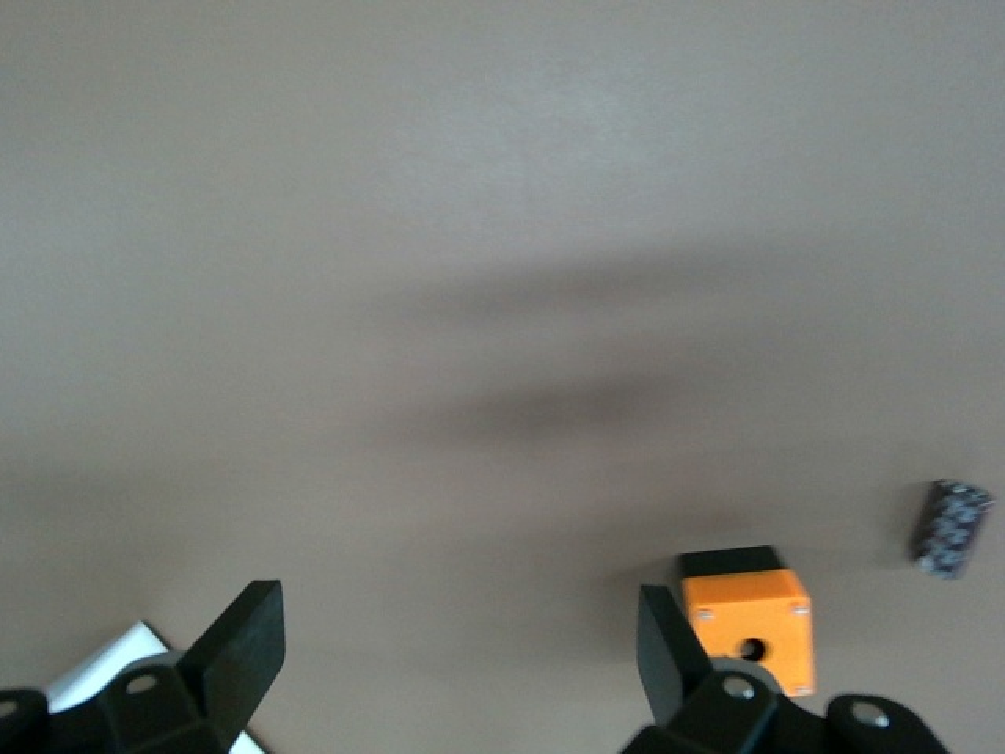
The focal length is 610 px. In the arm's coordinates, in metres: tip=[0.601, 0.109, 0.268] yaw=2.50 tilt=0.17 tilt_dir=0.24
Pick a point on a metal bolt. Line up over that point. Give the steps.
Metal bolt: at (867, 713)
Where the gripper would land: (528, 370)
Gap right in the picture ≈ 0.075 m
Gap up in the picture ≈ 0.022 m (measured in the arm's xy plane; from this camera angle, the point appears below the landing spot)
Picture right, in the arm's axes = (cos(yaw), sin(yaw)) = (cos(2.50), sin(2.50)) = (-0.801, 0.598)
Picture up, in the arm's axes = (-sin(yaw), cos(yaw)) = (-0.598, -0.801)
Move = gap right * picture right + gap up * picture up = 0.075 * (-0.801, 0.598) + 0.022 * (-0.598, -0.801) = (-0.073, 0.027) m
Target = tip + move = (0.601, 0.109) + (-0.073, 0.027) = (0.528, 0.136) m
Length of the move = sqrt((-0.073)^2 + 0.027^2) = 0.078 m
Lined up already (within 0.02 m)? 0.078 >= 0.02, so no
